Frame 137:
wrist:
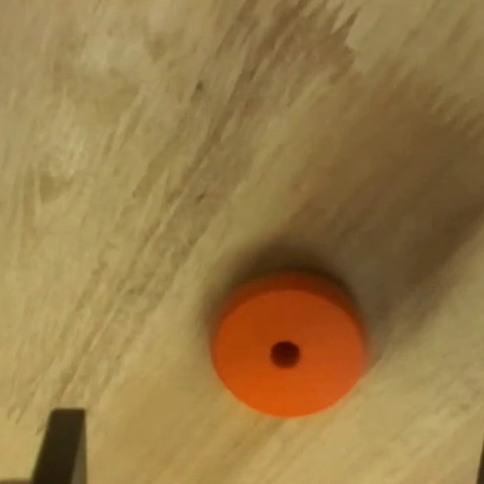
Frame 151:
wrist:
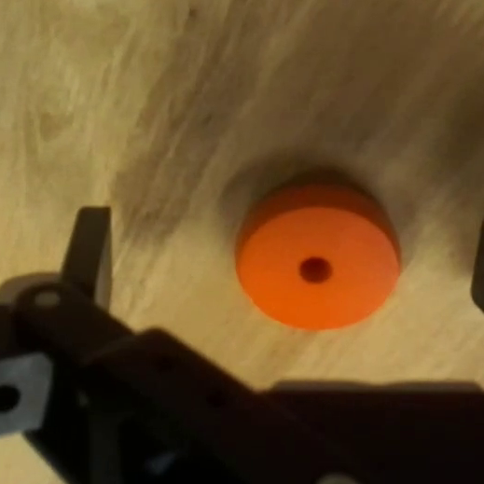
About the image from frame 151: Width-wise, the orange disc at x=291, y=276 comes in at 3.6 centimeters.
